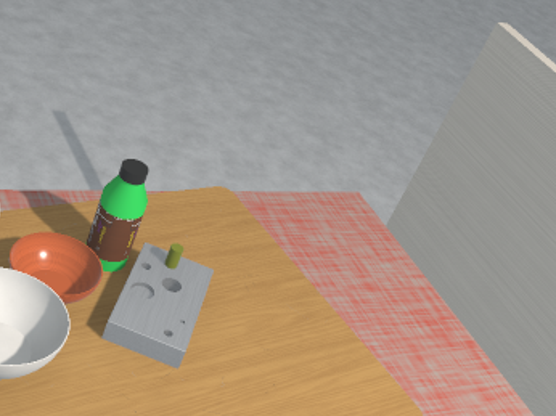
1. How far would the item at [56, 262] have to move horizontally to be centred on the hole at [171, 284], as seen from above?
13.1 cm
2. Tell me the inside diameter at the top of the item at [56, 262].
9.7 cm
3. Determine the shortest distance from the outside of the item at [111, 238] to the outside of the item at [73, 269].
1.9 cm
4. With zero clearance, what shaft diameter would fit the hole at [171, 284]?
2.3 cm
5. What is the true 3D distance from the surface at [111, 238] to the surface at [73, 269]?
5.4 cm
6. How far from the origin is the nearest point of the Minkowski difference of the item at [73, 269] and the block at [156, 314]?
2.5 cm
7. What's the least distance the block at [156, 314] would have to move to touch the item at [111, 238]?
1.1 cm
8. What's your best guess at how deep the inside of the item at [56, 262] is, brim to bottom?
3.2 cm
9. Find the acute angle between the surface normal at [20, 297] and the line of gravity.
60 degrees
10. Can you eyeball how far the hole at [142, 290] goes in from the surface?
0.5 cm
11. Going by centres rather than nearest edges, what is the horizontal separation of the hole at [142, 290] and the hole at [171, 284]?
3.8 cm
